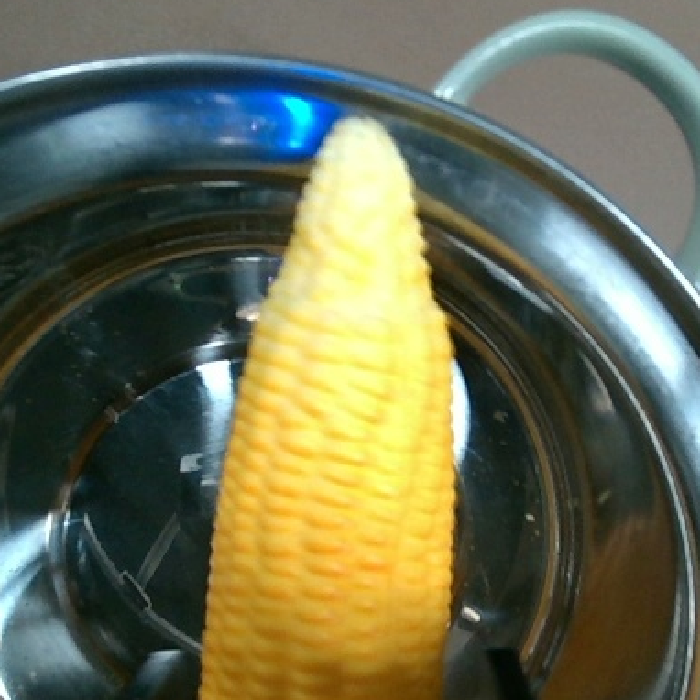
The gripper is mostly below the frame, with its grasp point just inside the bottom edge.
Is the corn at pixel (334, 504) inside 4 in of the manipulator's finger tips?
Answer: yes
